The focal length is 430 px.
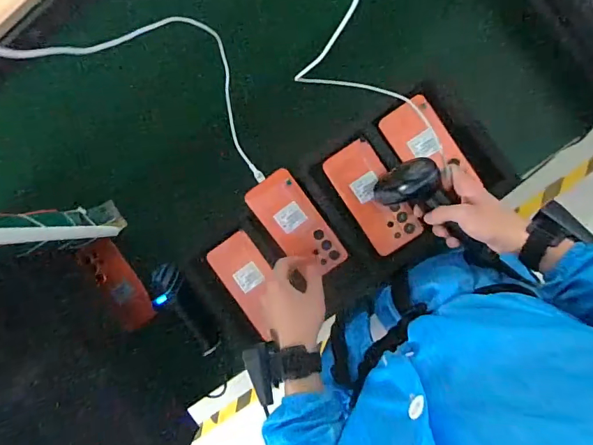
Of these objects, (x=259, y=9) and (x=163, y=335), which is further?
(x=163, y=335)

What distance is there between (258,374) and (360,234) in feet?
0.90

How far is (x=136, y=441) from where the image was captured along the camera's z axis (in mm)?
597

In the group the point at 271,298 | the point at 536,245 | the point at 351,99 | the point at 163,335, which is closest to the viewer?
the point at 536,245

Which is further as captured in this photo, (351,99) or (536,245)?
(351,99)

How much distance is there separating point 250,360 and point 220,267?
0.20 metres

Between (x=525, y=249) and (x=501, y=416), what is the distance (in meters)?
0.26

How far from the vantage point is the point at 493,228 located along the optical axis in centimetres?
50.9

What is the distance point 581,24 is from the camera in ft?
2.11

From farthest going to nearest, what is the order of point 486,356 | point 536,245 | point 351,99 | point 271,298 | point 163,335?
point 163,335, point 351,99, point 271,298, point 536,245, point 486,356

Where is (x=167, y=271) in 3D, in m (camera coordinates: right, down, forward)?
(-0.217, 0.083, 0.730)

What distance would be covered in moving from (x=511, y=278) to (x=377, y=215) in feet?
0.68

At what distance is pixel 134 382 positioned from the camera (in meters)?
0.63

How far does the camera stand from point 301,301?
1.809 feet

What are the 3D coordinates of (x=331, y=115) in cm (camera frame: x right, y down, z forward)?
(5.4, -16.4, 66.1)

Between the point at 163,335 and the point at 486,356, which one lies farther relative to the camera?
the point at 163,335

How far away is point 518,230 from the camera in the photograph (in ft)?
1.63

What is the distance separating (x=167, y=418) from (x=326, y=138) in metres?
0.50

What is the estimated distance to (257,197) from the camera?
0.67 metres

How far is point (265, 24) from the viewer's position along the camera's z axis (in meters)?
0.61

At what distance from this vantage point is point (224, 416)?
1618 mm

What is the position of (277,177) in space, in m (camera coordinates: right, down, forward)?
(-0.029, -0.068, 0.655)

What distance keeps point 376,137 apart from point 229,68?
0.24 metres
